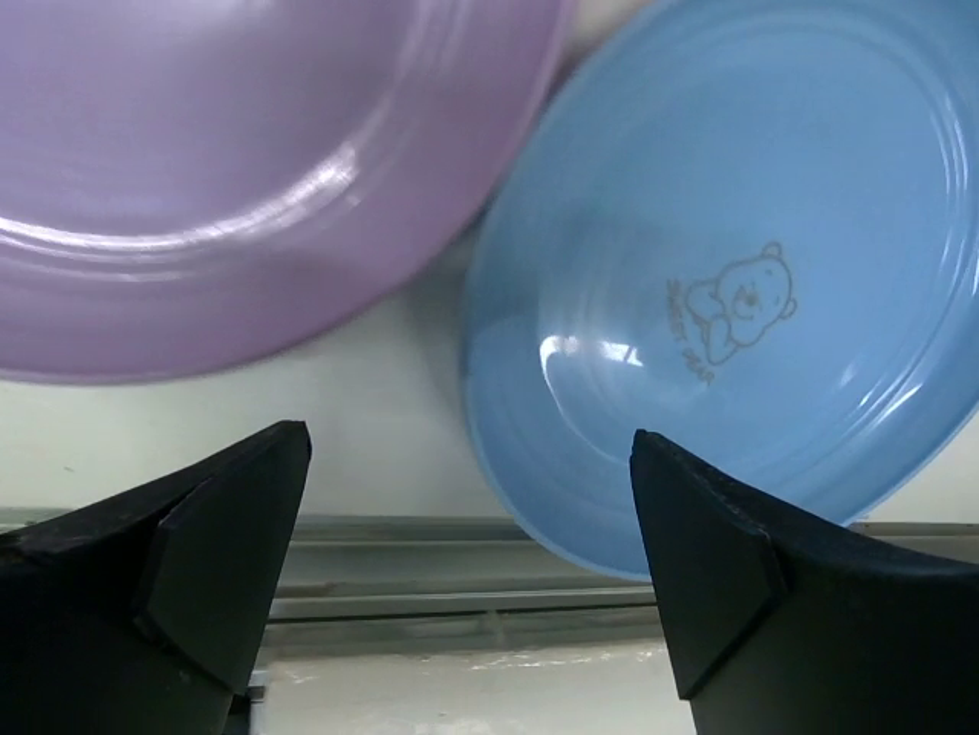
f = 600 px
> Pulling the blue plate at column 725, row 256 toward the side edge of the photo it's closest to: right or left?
right
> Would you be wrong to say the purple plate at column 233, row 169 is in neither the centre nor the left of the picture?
yes
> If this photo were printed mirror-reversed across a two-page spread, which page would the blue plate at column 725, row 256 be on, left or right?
left
